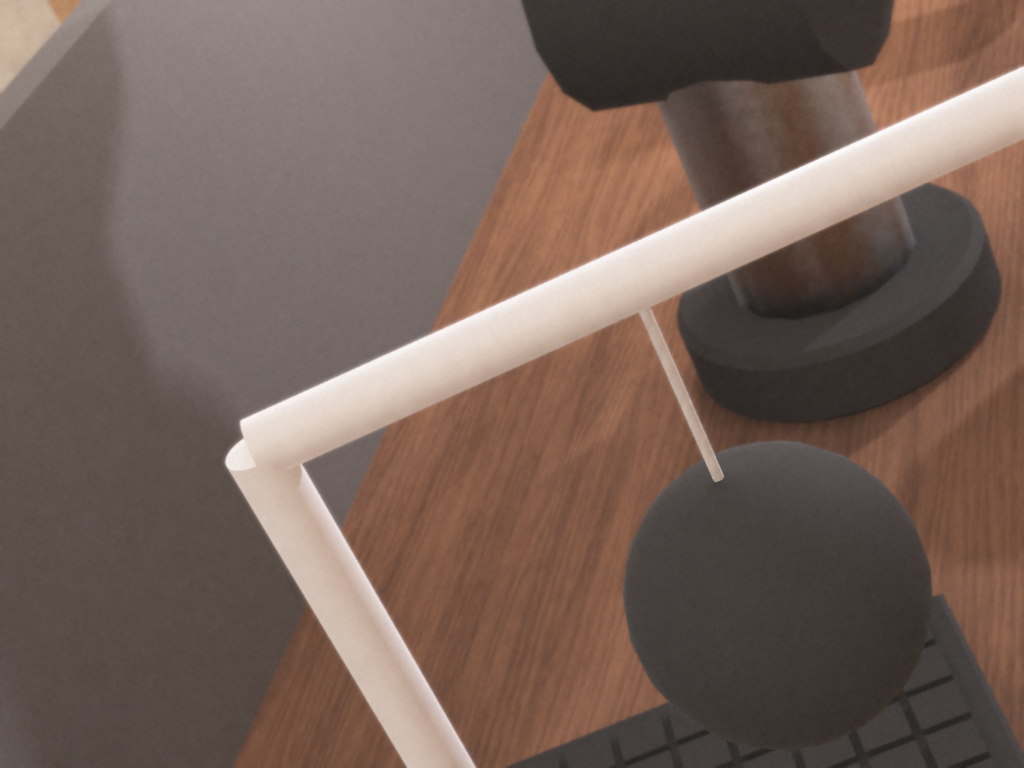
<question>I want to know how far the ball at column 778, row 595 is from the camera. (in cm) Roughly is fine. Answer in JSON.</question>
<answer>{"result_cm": 34}</answer>
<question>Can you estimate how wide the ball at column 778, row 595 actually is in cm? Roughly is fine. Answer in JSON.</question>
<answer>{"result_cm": 6}</answer>
